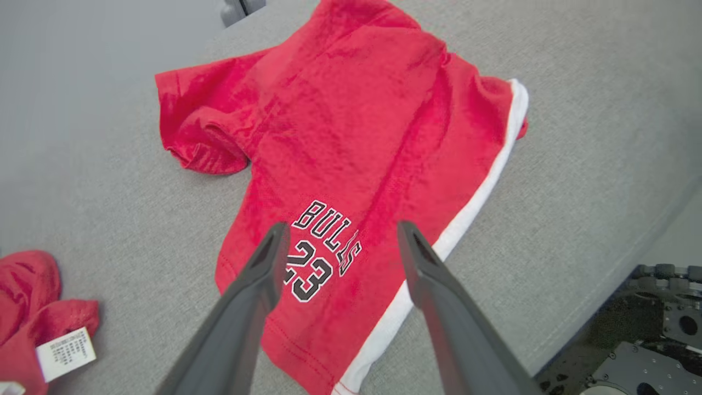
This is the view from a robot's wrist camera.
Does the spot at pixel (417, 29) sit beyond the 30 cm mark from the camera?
no
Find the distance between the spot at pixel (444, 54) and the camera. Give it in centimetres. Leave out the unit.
22
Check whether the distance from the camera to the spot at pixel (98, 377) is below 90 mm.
no
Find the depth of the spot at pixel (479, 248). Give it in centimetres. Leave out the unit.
20
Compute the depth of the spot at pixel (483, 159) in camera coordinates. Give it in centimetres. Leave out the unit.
19
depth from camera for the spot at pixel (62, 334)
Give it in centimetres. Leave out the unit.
18
